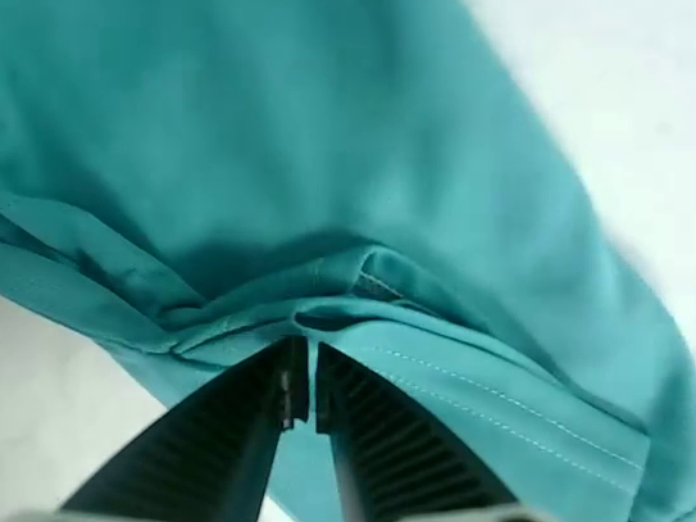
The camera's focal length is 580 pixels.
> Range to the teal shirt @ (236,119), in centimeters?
Approx. 14.2 cm.
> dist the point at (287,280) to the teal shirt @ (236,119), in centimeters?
Approx. 4.1 cm.
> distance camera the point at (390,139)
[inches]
Approx. 5.8 in.
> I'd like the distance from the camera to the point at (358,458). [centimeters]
Approx. 9.4 cm.
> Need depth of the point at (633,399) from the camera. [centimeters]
Approx. 16.8 cm.
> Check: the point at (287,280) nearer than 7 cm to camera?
Nope.
